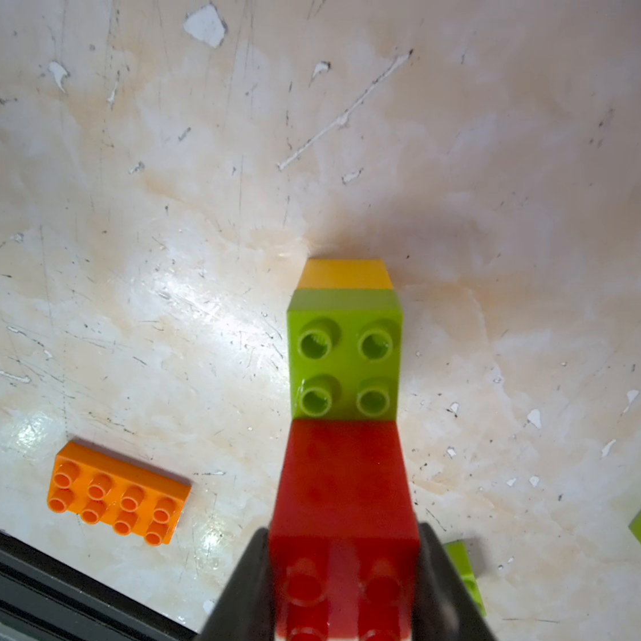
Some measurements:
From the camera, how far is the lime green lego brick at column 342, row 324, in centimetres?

10.3 centimetres

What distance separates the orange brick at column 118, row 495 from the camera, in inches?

7.4 inches

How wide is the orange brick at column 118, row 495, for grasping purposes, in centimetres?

3.2 centimetres

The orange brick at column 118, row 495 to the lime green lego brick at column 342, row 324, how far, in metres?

0.159 metres

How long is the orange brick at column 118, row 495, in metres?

0.062 metres

